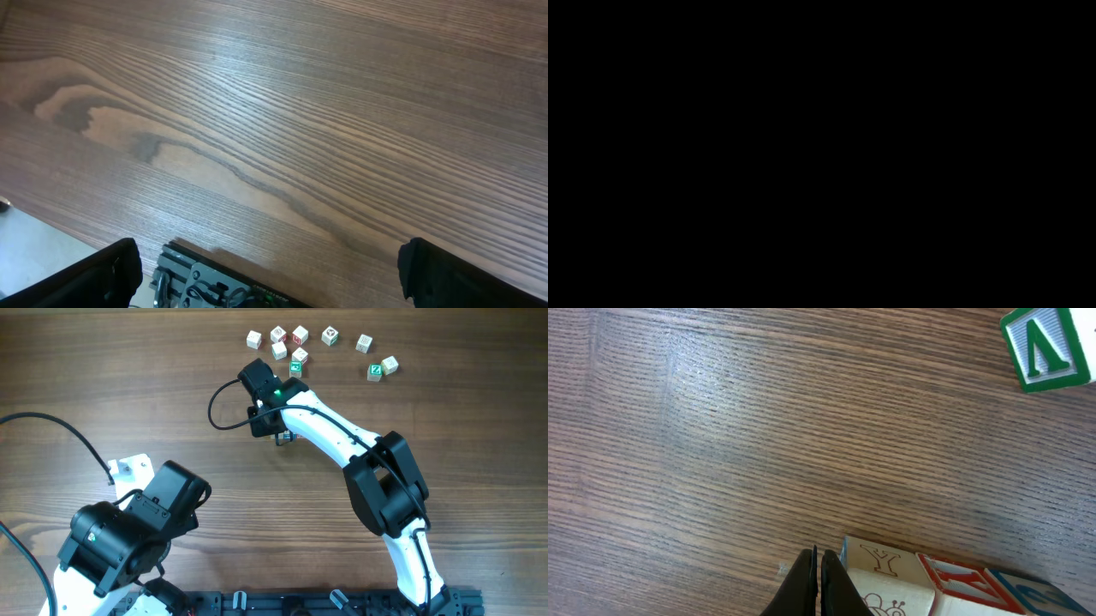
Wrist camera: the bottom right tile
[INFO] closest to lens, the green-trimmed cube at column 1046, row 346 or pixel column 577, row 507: the green-trimmed cube at column 1046, row 346
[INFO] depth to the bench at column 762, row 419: 0.118 m
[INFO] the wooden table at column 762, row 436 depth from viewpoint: 0.119 m
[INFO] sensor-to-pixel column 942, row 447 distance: 0.113 m
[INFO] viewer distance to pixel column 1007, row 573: 0.117 m
